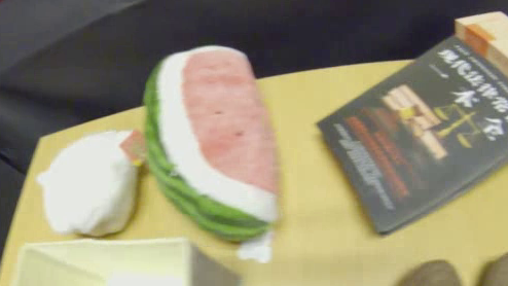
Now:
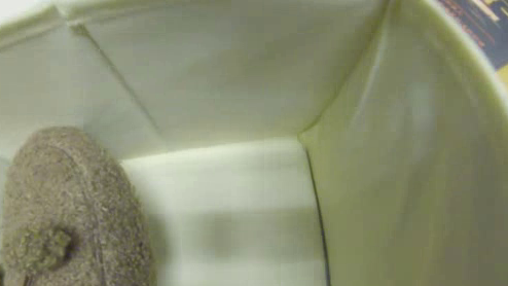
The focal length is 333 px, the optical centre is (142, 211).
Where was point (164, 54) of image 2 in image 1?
[127, 254]
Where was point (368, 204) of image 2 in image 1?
out of view
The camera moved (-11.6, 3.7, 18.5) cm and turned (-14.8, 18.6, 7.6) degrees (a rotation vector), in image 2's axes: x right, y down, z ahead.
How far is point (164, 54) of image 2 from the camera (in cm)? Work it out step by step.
Same point in image 1: (127, 254)
Lens distortion: too large to triangulate
Depth by eye ≈ 9.9 cm
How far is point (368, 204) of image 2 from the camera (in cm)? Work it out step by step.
Same point in image 1: out of view, so can't triangulate
Depth by eye ≈ 12.2 cm
